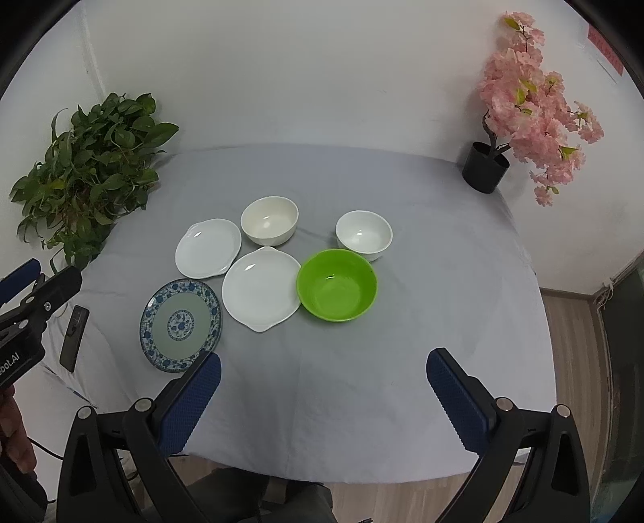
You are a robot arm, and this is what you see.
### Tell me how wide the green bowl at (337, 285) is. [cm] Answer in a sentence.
The width across the green bowl at (337, 285) works out to 13.1 centimeters.

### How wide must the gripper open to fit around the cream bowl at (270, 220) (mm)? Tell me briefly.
Width-wise, the cream bowl at (270, 220) comes in at 116 millimeters.

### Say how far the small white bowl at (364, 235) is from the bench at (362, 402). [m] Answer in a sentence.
The distance separating the small white bowl at (364, 235) and the bench at (362, 402) is roughly 0.312 meters.

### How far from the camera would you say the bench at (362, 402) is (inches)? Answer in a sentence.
The bench at (362, 402) lies at roughly 13.3 inches from the camera.

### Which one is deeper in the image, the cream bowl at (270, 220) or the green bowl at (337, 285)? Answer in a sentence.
Between the green bowl at (337, 285) and the cream bowl at (270, 220), the one lying at greater depth is the cream bowl.

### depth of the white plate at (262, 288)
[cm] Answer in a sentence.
The estimated depth of the white plate at (262, 288) from the camera is 42.9 centimeters.

